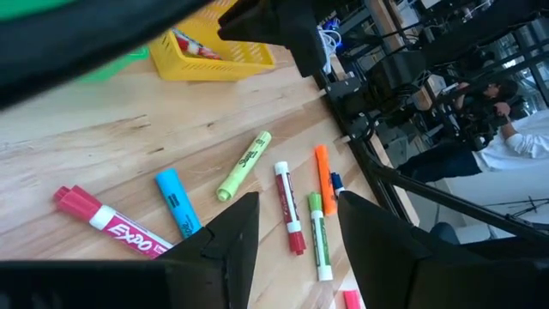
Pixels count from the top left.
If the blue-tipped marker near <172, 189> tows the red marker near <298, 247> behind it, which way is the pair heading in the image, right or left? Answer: left
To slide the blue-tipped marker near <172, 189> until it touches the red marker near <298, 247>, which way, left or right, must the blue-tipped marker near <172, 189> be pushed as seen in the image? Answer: right
